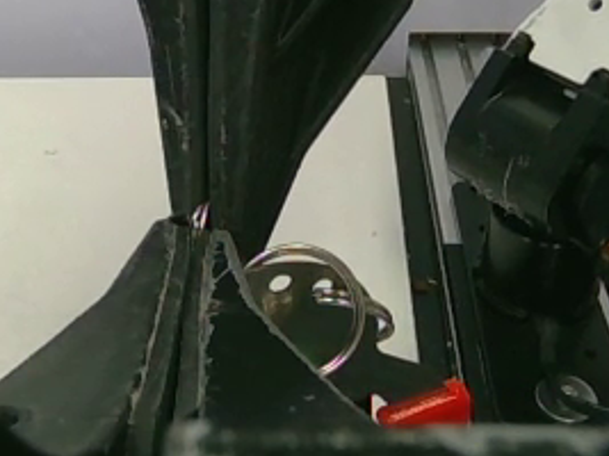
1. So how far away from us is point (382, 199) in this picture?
approx. 60.6 centimetres
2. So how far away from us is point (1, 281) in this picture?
approx. 54.3 centimetres
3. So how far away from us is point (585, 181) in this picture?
approx. 42.8 centimetres
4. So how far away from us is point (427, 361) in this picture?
approx. 50.0 centimetres
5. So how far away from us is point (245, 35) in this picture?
approx. 15.2 centimetres
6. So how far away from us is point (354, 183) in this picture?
approx. 62.0 centimetres
